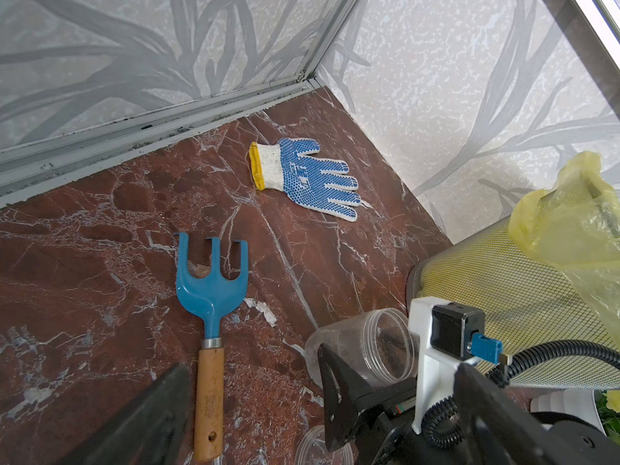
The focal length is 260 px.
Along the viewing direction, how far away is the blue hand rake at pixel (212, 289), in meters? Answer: about 0.267 m
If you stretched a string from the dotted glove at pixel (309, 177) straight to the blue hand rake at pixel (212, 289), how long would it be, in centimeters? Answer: about 24.2 cm
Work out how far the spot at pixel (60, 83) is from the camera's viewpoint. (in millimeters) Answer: about 278 mm
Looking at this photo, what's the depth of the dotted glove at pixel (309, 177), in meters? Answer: about 0.439 m
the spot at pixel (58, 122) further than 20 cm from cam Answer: yes
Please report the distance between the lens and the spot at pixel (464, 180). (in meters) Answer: about 0.591 m
